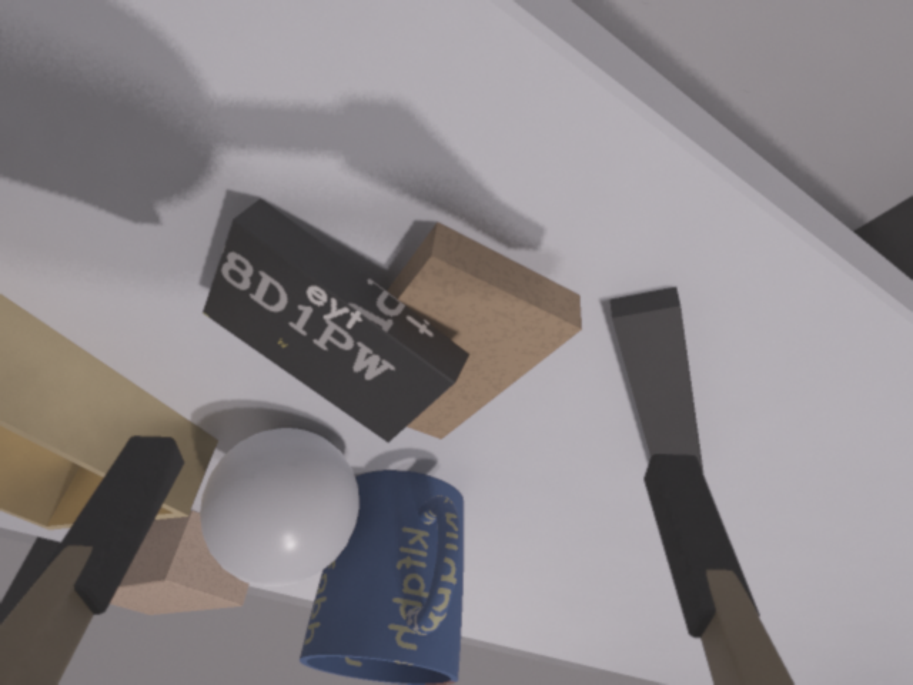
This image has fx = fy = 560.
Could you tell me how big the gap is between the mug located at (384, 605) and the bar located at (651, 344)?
8.7 centimeters.
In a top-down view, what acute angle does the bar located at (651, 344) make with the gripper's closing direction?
67 deg.
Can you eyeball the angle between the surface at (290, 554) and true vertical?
51 deg.
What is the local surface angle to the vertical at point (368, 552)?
3 deg.
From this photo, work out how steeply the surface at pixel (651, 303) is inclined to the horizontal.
89 deg.
